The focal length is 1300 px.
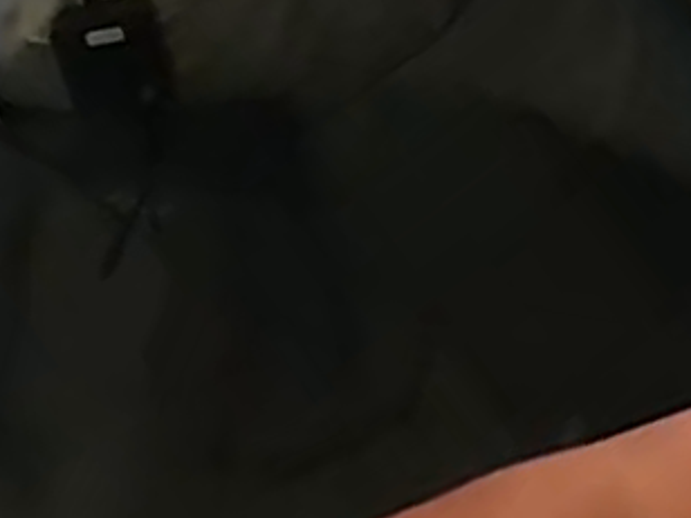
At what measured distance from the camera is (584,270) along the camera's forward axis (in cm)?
142.5

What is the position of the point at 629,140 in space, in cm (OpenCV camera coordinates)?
(28.6, -11.9, 128.7)

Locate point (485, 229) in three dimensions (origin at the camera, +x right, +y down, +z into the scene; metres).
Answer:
(0.151, -0.031, 1.402)

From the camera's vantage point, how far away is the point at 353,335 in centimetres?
148.2

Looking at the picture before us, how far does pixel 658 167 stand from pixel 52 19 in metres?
0.642

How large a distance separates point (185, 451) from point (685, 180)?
0.653 meters

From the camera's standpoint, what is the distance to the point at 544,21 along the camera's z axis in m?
1.127

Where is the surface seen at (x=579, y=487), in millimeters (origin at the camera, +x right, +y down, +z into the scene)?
(65, 63, 362)

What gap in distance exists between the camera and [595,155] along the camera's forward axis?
131.5cm

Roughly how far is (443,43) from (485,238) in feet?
1.293

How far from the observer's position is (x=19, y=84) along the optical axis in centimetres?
97.8

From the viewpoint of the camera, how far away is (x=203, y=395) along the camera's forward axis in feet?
4.996

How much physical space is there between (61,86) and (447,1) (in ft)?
1.024

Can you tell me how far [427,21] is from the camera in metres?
1.043

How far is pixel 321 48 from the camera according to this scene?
1027 millimetres

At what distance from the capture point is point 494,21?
42.86 inches

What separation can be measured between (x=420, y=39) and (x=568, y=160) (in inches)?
13.53
